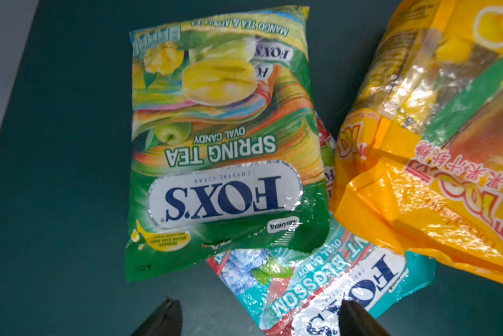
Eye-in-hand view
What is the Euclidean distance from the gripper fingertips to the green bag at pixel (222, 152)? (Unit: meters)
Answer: Approximately 0.086m.
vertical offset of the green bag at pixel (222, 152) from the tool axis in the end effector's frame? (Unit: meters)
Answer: 0.046m up.
